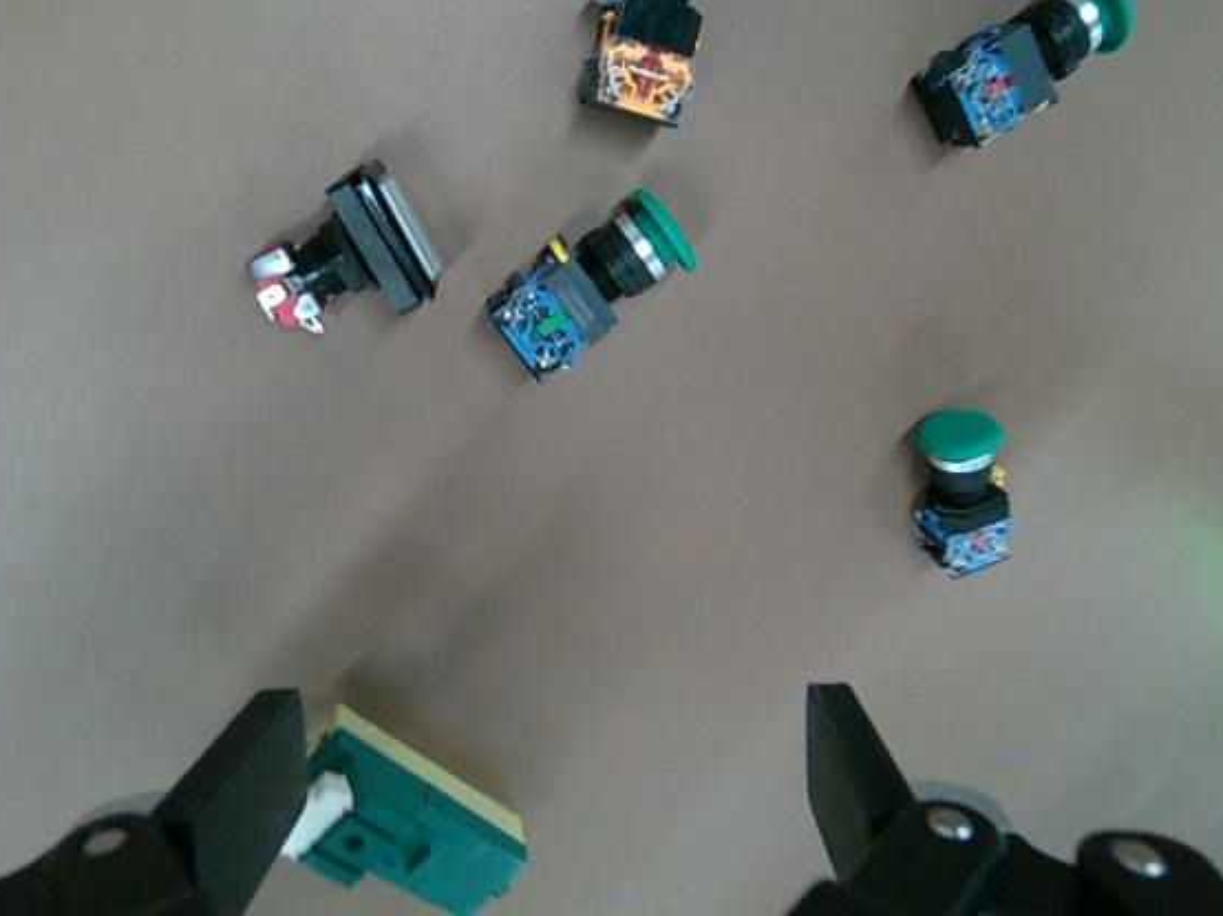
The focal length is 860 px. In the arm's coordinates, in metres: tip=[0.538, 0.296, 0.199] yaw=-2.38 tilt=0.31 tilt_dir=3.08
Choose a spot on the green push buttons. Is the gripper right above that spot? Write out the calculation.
Green push buttons: pixel (583, 290)
Where the gripper would land: (476, 375)
Offset right in the picture ≈ 0.040 m
Offset up in the picture ≈ 0.039 m
Picture right, in the arm's axes = (cos(yaw), sin(yaw)) = (cos(-2.38), sin(-2.38)) = (-0.724, -0.690)
Picture up, in the arm's axes = (-sin(yaw), cos(yaw)) = (0.690, -0.724)
Move = offset right * picture right + offset up * picture up = 0.040 * (-0.724, -0.690) + 0.039 * (0.690, -0.724) = (-0.002, -0.056) m
Target = tip + move = (0.538, 0.296) + (-0.002, -0.056) = (0.536, 0.240) m
Distance to move = sqrt((-0.002)^2 + (-0.056)^2) = 0.056 m
Lined up (within 0.02 m)? 0.056 >= 0.02, so no
